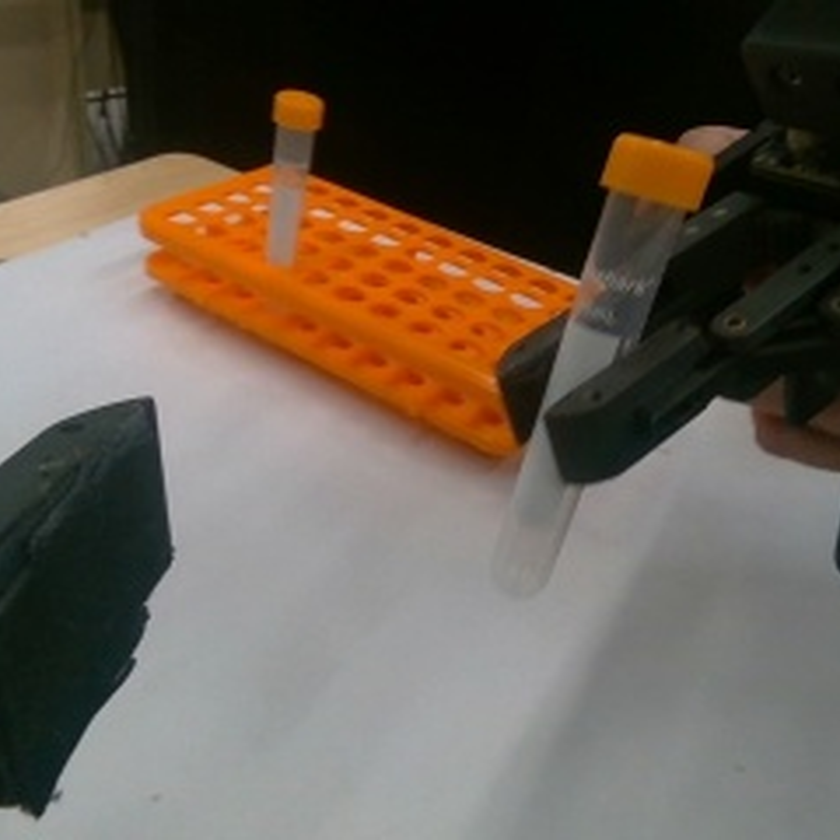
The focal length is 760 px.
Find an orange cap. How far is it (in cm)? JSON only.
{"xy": [656, 169], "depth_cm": 14.6}
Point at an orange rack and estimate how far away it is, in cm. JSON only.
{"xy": [400, 306], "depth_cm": 37.1}
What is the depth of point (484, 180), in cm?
115.2
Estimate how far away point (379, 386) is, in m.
0.369
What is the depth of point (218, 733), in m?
0.237
